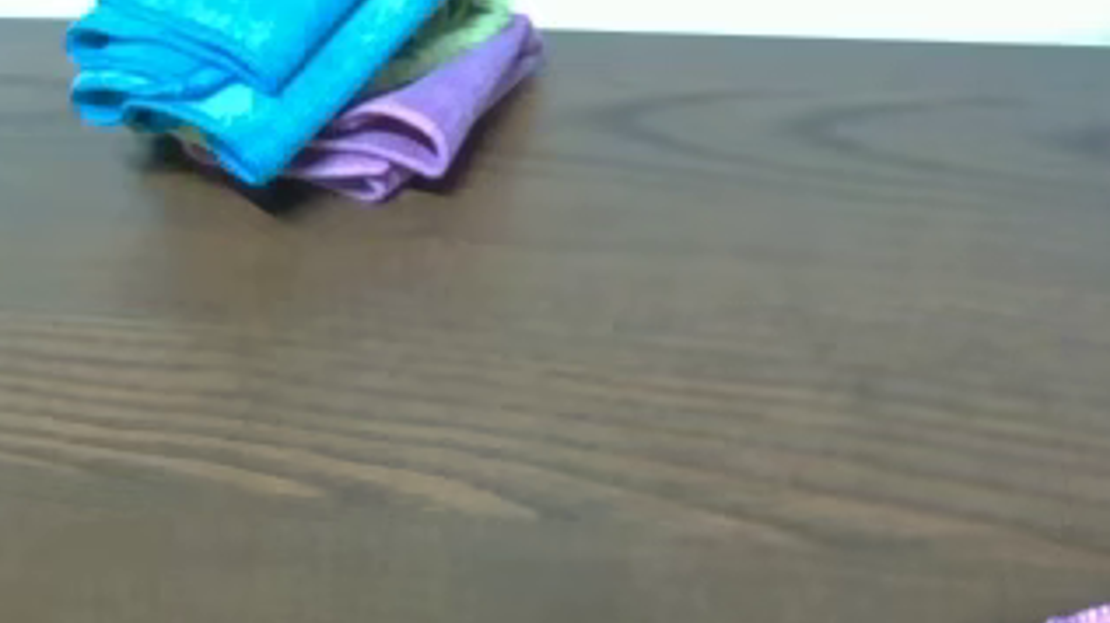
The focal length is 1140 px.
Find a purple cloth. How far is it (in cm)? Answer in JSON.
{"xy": [393, 138], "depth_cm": 44.1}
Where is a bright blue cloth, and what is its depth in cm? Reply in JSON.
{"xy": [260, 8], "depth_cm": 40.0}
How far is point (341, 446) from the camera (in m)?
0.353
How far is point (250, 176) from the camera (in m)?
0.418
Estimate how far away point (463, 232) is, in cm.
44.1
